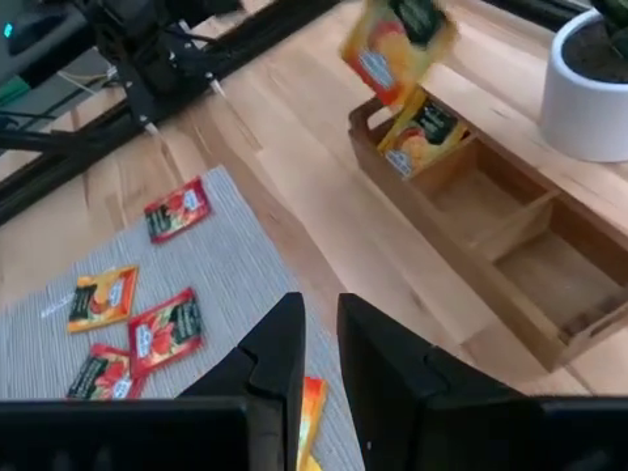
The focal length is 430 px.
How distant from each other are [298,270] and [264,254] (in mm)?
42

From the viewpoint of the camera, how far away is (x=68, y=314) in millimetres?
437

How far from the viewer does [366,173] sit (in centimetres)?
41.1

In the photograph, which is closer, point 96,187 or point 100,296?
point 100,296

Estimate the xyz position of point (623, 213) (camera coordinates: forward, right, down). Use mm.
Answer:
(323, 225, -16)

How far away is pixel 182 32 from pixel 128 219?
0.315m

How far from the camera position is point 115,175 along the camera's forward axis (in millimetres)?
551

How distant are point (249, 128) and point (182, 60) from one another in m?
0.164

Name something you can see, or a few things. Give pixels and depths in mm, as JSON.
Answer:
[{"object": "small yellow-orange sachet", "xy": [391, 38], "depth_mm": 295}]

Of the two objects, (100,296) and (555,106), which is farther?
(100,296)

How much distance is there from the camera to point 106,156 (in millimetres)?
583

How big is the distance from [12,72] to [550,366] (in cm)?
90.9

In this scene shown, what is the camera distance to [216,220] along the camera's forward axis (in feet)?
1.463

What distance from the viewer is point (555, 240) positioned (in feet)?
1.043

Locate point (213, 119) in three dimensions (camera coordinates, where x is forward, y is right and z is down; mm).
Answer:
(548, -132, -152)

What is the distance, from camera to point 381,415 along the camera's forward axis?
73 mm

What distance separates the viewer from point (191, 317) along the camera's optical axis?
0.384m
